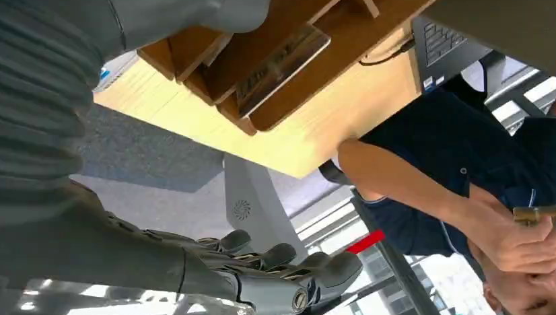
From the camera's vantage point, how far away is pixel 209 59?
17.5 cm

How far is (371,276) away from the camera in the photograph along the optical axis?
3536 millimetres

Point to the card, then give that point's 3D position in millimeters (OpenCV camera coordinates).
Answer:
[281, 62], at (2, -48, 146)

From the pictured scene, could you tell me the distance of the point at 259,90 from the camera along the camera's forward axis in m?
0.144

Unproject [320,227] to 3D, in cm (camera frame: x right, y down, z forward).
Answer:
(57.9, 96.9, 400.1)

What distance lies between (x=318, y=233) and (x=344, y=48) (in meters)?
4.021

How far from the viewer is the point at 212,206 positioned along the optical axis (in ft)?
8.580

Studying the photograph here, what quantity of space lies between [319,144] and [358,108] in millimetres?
102

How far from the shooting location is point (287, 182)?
9.203 ft

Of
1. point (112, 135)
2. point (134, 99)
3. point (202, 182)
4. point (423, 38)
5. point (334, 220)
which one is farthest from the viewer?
point (334, 220)

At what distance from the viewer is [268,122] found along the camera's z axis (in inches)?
7.27

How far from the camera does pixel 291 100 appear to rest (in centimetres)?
17.9

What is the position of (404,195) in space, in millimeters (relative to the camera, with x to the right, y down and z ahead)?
(225, 67, 513)

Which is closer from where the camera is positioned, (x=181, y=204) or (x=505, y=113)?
(x=181, y=204)

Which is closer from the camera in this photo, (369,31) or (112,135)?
(369,31)

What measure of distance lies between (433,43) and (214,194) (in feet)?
7.164

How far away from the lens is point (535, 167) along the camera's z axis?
60.4 centimetres

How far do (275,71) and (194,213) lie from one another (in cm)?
259.1
